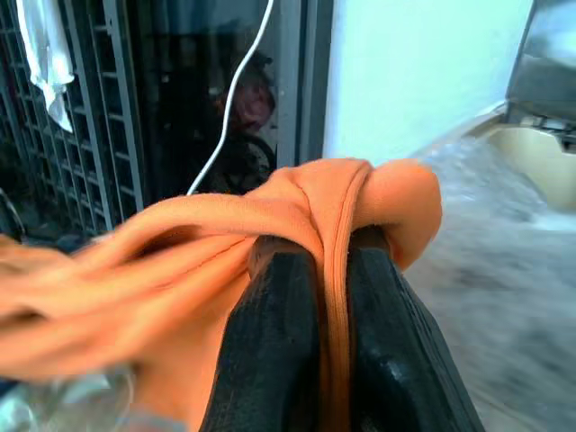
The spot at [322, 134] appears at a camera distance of 72 cm.
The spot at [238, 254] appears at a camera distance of 9 cm.
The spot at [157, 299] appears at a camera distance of 10 cm.
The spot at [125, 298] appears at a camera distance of 10 cm.
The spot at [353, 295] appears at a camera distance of 7 cm.
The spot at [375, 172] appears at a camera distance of 9 cm.
